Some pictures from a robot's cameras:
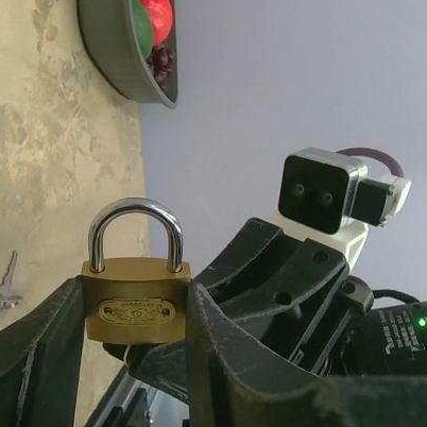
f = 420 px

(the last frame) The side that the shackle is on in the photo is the left.
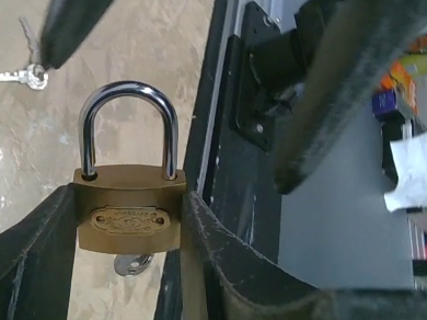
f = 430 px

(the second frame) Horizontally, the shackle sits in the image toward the left.
